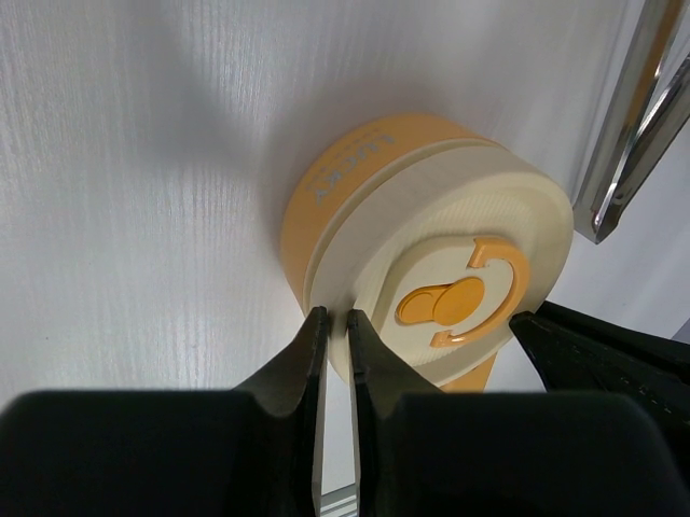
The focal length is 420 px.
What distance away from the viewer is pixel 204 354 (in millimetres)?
220

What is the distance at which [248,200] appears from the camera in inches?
7.03

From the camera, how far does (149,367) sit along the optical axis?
208 millimetres

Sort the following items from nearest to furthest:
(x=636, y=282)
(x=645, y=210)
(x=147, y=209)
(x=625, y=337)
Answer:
(x=147, y=209) → (x=625, y=337) → (x=645, y=210) → (x=636, y=282)

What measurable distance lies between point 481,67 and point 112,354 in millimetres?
216

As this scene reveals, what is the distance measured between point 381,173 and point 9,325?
15.7 centimetres

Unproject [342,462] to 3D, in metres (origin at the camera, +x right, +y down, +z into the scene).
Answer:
(-0.004, 0.177, 0.369)

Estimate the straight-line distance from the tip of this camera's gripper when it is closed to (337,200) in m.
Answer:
0.042

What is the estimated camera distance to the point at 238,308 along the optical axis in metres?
0.211

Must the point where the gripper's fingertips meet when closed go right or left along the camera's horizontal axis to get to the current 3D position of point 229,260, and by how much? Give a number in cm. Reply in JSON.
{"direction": "left", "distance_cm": 5.2}

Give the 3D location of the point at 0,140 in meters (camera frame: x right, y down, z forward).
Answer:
(-0.107, -0.038, 0.129)

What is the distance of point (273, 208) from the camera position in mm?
186

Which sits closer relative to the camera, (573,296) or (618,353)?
(618,353)

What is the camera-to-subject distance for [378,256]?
5.41 inches

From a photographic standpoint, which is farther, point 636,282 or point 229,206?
point 636,282

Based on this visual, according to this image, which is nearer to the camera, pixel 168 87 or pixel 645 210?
pixel 168 87

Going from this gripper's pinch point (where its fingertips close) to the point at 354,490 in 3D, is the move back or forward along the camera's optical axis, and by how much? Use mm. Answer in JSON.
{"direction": "back", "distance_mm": 81}

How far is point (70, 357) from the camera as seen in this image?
18.5 cm

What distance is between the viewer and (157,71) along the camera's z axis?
136 millimetres

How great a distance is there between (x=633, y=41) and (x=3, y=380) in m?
0.337

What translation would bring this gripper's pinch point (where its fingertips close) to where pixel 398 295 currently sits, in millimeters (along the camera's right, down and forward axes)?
(20, -7, 2)

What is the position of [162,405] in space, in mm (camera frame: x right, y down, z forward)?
(-15, 11, 33)

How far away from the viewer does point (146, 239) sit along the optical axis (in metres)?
0.168

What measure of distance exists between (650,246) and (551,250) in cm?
28.5

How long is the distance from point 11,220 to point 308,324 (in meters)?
0.111

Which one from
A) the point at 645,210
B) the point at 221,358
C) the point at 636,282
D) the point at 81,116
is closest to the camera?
the point at 81,116

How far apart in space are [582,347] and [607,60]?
15.6cm
